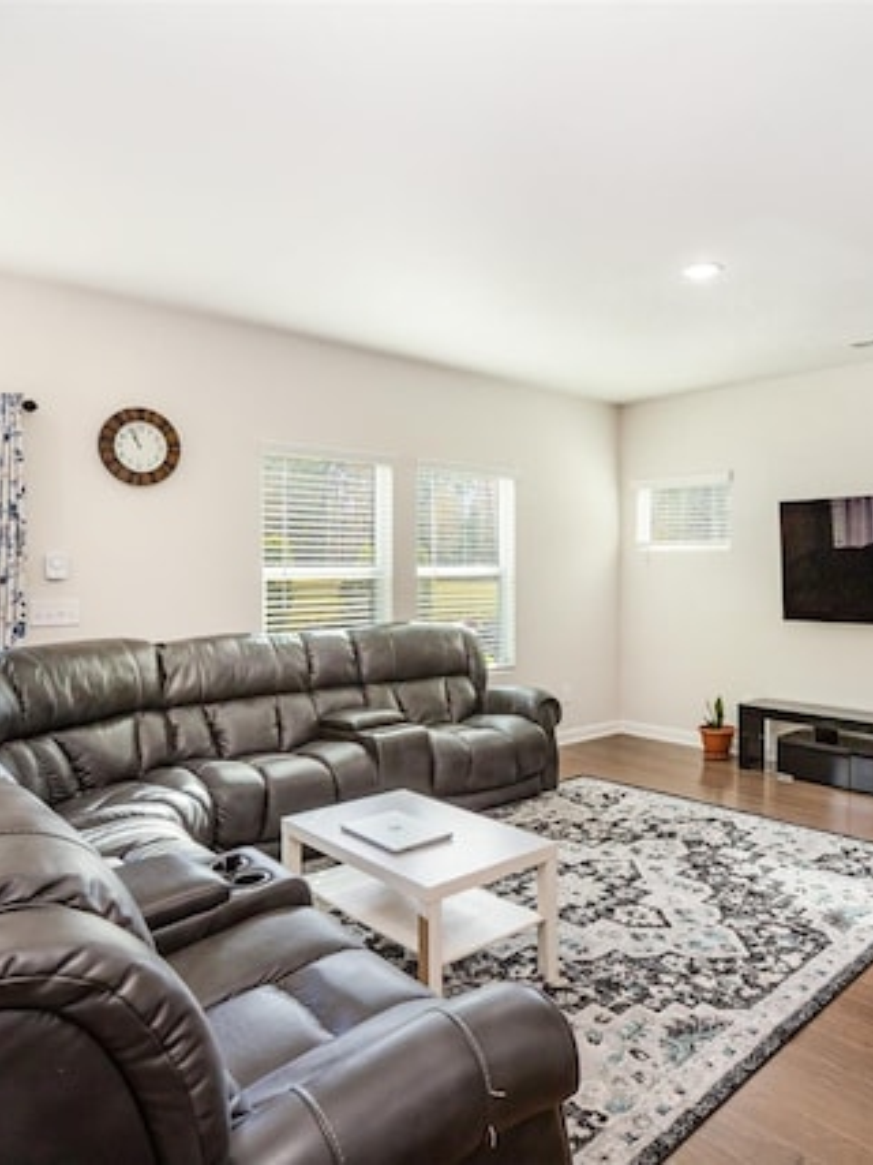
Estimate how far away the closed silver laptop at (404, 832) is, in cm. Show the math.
Opposite edges: (341, 826), (453, 835)
Actual span ≈ 37.8 cm
Apparent span = √((453 - 341)² + (835 - 826)²) = 112 px
Focal length ≈ 810 px
Distance from the camera = focal length × actual span / apparent span = 810 × 37.8 / 112 = 273.4 cm
